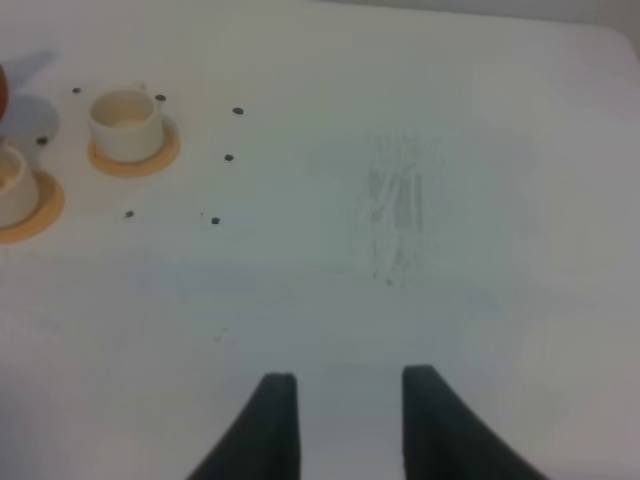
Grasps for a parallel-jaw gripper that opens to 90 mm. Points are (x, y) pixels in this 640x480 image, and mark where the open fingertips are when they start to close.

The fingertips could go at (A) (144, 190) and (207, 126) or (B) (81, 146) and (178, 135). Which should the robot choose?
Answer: B

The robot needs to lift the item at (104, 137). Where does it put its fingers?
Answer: [[80, 147], [178, 129]]

